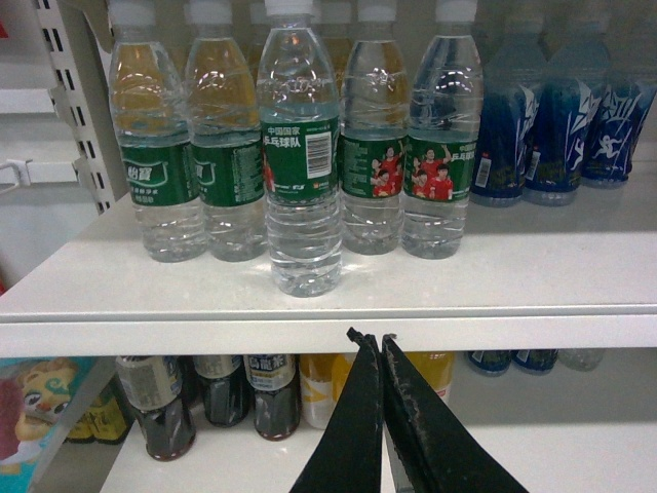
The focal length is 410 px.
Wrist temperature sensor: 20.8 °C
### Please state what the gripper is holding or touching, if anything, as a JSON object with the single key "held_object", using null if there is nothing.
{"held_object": null}

### Which is nearer in depth, point (595, 84) or point (205, 126)?
point (205, 126)

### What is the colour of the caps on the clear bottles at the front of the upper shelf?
The caps are white.

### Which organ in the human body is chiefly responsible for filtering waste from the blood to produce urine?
The kidney filters waste from the blood to produce urine.

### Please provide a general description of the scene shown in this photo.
The photo shows shelving stocked with drinks. Several clear plastic bottles with green labels stand on the upper level, with blue-labelled bottles to their right, while darker and orange-yellow containers are partly visible on the level below. A dark, pointed gripper extends into view from the bottom of the image.

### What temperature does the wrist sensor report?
20.8 °C

